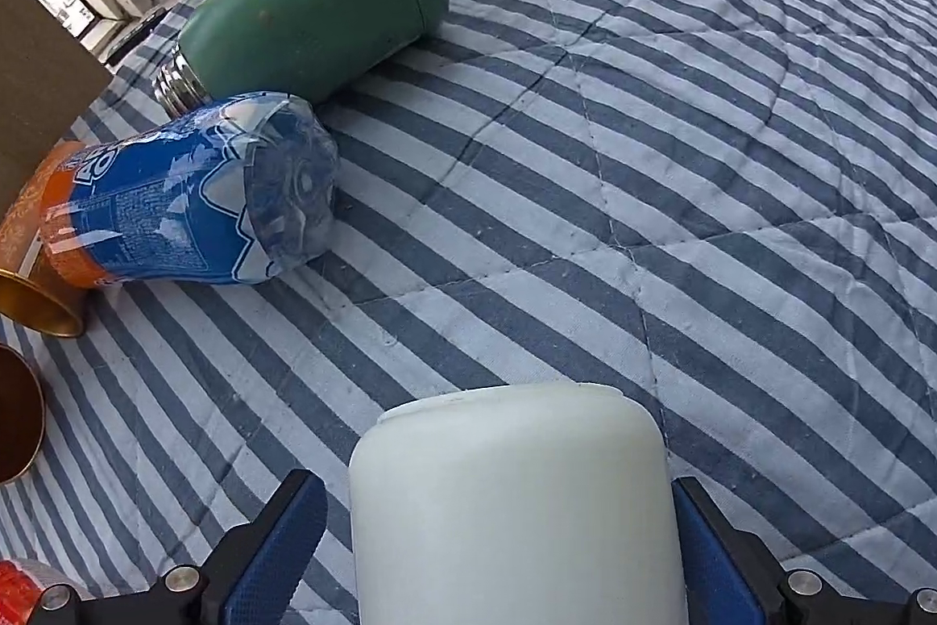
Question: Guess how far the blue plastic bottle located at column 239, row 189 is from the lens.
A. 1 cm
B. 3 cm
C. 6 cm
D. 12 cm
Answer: D

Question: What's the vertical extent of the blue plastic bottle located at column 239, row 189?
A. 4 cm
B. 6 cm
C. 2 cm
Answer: B

